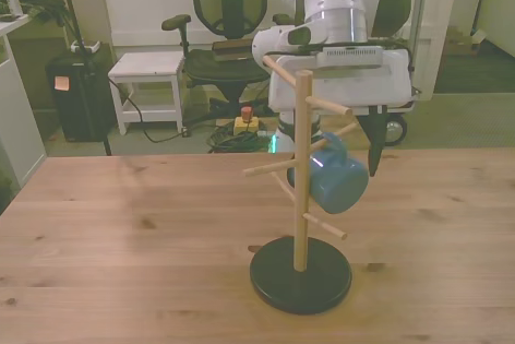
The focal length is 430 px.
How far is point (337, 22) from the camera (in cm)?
57.1
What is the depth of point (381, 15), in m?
0.657
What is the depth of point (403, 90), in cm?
59.9
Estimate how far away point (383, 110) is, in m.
0.606
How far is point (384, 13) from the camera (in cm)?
65.4
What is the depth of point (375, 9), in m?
0.653
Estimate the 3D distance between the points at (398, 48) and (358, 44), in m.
0.074
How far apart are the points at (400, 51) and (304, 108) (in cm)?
15.6
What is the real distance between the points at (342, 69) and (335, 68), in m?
0.009
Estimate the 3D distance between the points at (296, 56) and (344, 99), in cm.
9.0
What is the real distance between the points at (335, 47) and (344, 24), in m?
0.031
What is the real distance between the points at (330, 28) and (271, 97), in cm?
11.9
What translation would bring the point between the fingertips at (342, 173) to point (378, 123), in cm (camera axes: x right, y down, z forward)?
4.8, -6.9, -1.0
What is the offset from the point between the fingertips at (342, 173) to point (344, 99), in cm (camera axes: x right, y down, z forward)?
-0.1, -10.2, -1.8
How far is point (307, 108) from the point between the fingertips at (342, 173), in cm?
10.5
